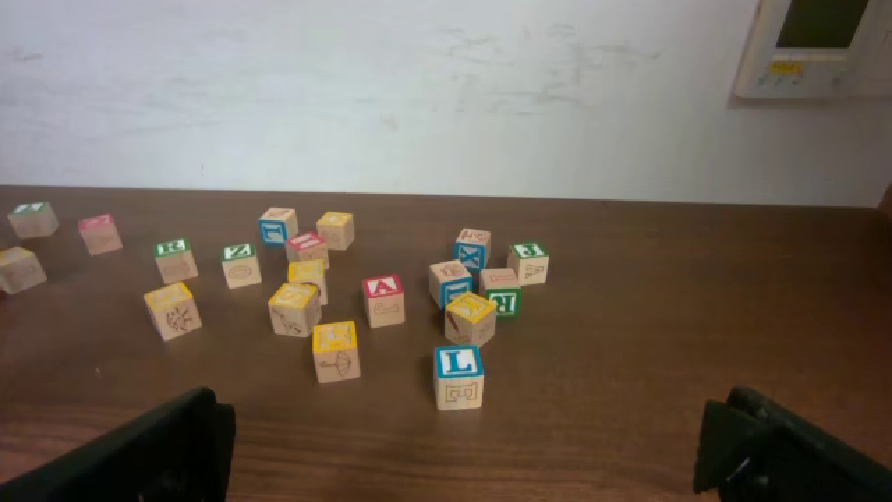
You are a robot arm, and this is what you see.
Q1. Give your best guess for how wide the cube located at (456,360) is.
A1. 3.1 cm

Q2. I'd like the distance from the camera to the cube located at (456,360).
A2. 30.2 cm

